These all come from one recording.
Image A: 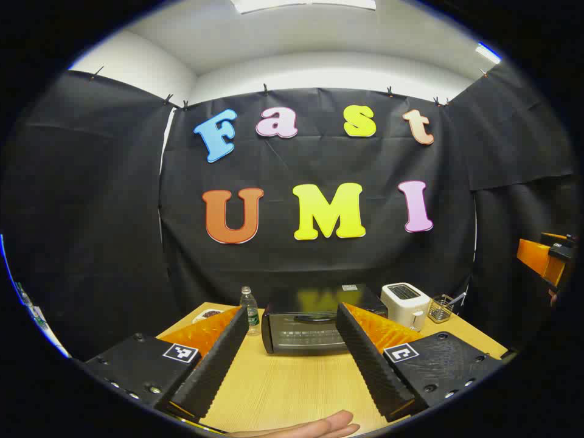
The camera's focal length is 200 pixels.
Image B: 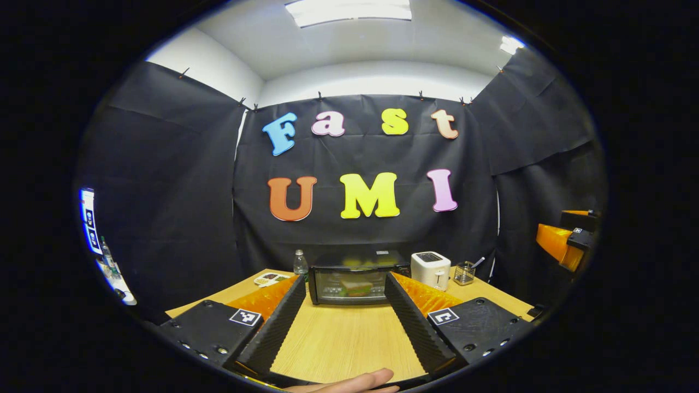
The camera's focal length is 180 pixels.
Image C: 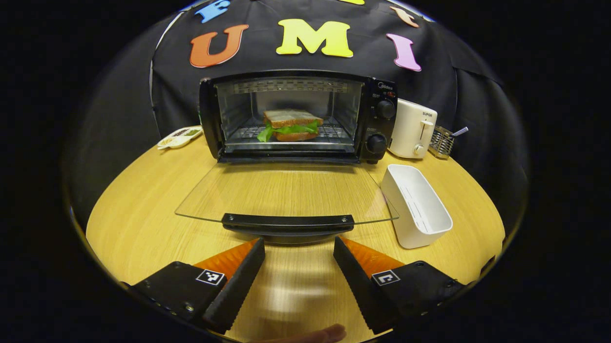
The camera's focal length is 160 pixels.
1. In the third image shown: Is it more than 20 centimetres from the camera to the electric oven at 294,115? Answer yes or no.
yes
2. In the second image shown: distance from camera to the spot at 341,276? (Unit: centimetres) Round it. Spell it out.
fifty-four centimetres
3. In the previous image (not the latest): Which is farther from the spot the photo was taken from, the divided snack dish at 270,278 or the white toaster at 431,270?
the divided snack dish
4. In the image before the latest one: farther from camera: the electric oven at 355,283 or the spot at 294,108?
the spot at 294,108
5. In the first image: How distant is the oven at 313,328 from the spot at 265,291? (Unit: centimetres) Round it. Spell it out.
forty-nine centimetres
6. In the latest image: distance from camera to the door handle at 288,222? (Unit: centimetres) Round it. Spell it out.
fifteen centimetres
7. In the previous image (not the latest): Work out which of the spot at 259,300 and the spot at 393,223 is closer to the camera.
the spot at 259,300
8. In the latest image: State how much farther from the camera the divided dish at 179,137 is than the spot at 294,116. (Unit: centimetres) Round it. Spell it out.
thirteen centimetres
